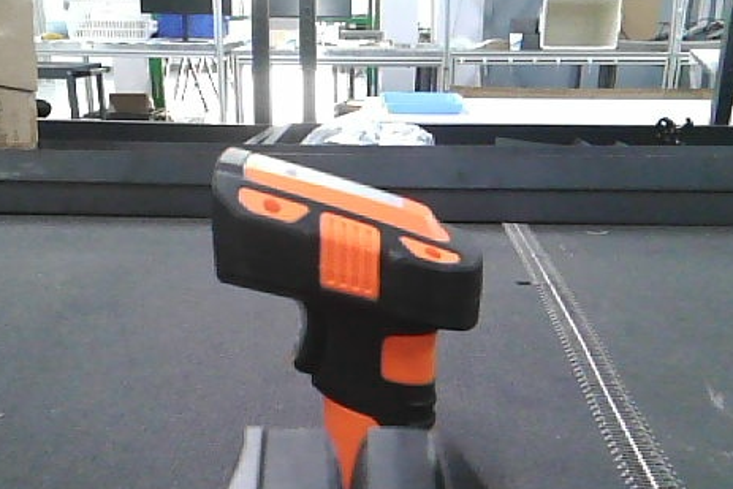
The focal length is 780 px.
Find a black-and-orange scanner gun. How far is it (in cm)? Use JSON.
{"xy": [380, 276], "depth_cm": 26.3}
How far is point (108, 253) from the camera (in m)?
0.785
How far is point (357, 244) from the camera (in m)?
0.260
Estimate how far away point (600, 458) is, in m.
0.434
